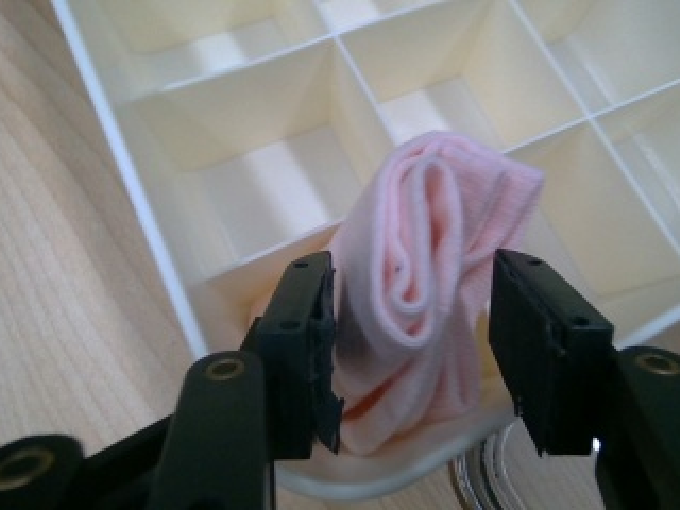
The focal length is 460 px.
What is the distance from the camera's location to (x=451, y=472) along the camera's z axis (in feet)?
0.510

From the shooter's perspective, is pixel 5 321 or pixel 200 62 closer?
pixel 5 321

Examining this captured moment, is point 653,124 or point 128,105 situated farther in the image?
point 653,124

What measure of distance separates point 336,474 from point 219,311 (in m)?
0.067

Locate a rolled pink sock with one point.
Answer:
(426, 277)

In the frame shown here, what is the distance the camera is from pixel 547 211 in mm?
180

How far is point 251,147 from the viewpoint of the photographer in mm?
181

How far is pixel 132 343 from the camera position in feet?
0.537

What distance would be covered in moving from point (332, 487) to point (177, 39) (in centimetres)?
18.5

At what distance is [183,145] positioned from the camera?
6.36 inches

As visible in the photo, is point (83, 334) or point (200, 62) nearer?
point (83, 334)

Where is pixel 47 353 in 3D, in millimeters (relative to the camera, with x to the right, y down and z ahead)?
(-97, 33, 162)

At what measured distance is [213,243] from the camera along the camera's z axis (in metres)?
0.169

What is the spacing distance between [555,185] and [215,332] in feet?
0.437

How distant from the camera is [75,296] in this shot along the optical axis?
6.59 inches

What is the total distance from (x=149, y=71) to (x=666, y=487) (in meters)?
0.207

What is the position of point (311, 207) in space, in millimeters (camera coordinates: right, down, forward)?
(-11, -18, 178)

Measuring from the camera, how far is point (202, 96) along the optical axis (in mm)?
144
